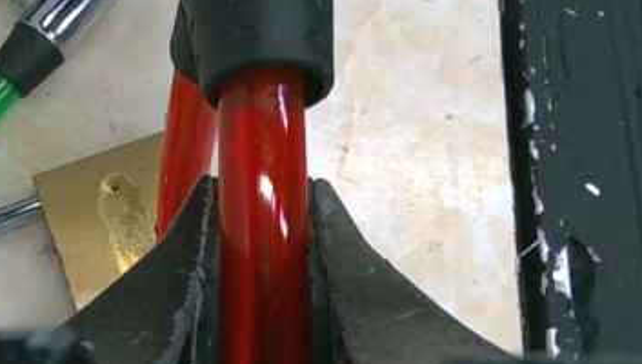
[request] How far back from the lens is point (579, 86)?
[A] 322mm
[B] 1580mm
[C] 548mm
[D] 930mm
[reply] [A] 322mm
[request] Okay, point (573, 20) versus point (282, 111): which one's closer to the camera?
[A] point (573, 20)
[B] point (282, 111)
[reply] [B] point (282, 111)
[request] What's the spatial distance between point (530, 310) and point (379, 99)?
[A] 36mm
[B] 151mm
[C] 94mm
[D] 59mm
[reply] [C] 94mm
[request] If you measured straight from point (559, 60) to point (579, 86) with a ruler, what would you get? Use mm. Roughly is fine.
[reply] 13mm
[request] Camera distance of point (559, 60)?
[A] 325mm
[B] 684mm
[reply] [A] 325mm
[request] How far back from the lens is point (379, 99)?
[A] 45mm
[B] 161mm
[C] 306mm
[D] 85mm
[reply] [C] 306mm
